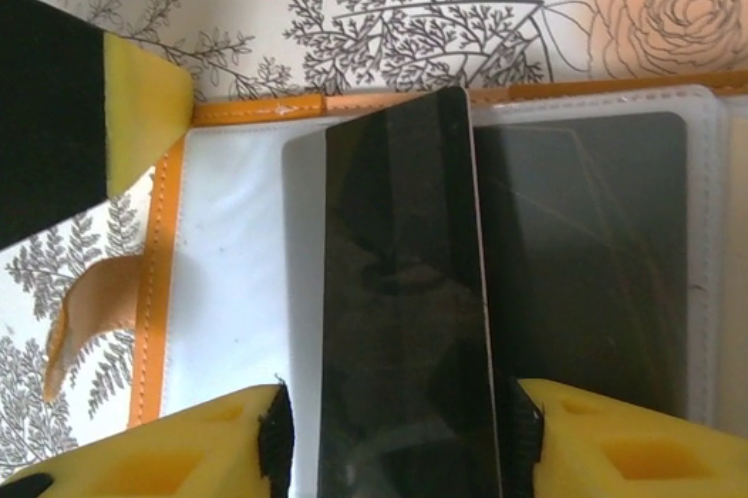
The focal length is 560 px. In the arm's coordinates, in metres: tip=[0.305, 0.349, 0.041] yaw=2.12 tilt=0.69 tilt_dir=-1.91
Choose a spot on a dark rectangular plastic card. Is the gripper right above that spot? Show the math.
Dark rectangular plastic card: at (408, 463)
Going straight down, the gripper lands at: (416, 398)
Error right in the picture: about -0.002 m
Error up in the picture: about -0.011 m
Picture right, in the arm's axes = (cos(yaw), sin(yaw)) = (cos(2.12), sin(2.12)) = (-0.522, 0.853)
Picture up, in the arm's axes = (-sin(yaw), cos(yaw)) = (-0.853, -0.522)
Move = error right * picture right + error up * picture up = -0.002 * (-0.522, 0.853) + (-0.011) * (-0.853, -0.522) = (0.010, 0.004) m
Target = tip + move = (0.305, 0.349) + (0.010, 0.004) = (0.315, 0.353) m
Length of the move = sqrt(0.010^2 + 0.004^2) = 0.011 m
Lined up (within 0.02 m)? 0.011 < 0.02, so yes
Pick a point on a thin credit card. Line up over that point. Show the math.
Thin credit card: at (582, 195)
Going straight down, the gripper lands at: (416, 398)
Error right in the picture: about 0.029 m
Error up in the picture: about 0.035 m
Picture right, in the arm's axes = (cos(yaw), sin(yaw)) = (cos(2.12), sin(2.12)) = (-0.522, 0.853)
Picture up, in the arm's axes = (-sin(yaw), cos(yaw)) = (-0.853, -0.522)
Move = error right * picture right + error up * picture up = 0.029 * (-0.522, 0.853) + 0.035 * (-0.853, -0.522) = (-0.045, 0.006) m
Target = tip + move = (0.305, 0.349) + (-0.045, 0.006) = (0.260, 0.355) m
Length of the move = sqrt((-0.045)^2 + 0.006^2) = 0.045 m
Lined up already (within 0.02 m)? 0.045 >= 0.02, so no
